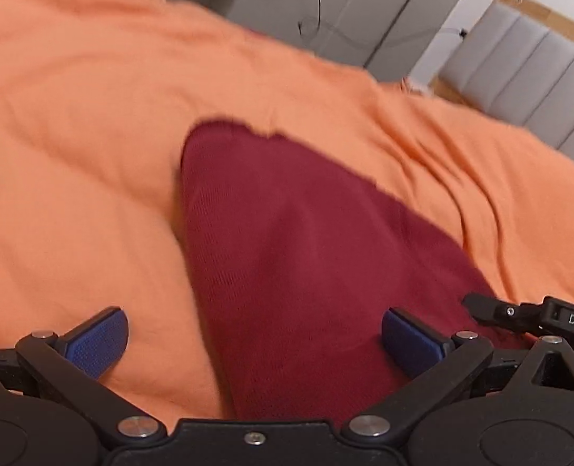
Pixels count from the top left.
### For this image, is the camera closer to point (114, 108) or not, when compared with point (348, 5)? (Y/N)
Y

### For this image, is the camera closer to point (546, 70) or not, when compared with point (44, 338)? (Y/N)
N

### For this image, is the camera closer to point (215, 353) or not, when compared with point (537, 33)? (Y/N)
Y

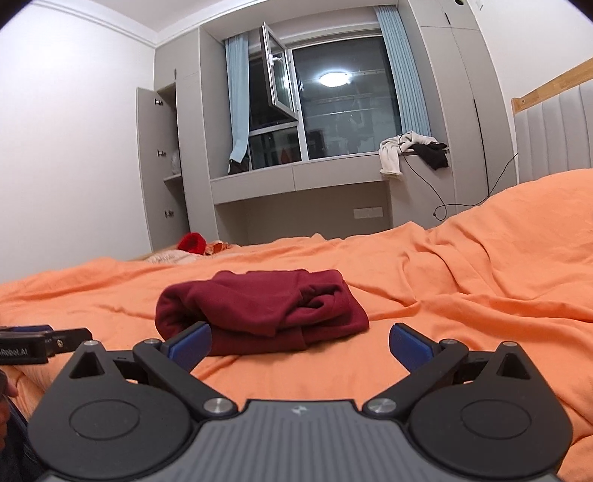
### For this image, is the camera closer to point (381, 24) or not, when compared with point (373, 282)? (Y/N)
N

### For this image, is the camera closer to point (167, 316) or not, when compared with point (334, 112)? (Y/N)
Y

### For this image, is the camera closer to point (319, 128) or not, when compared with point (261, 40)? (Y/N)
N

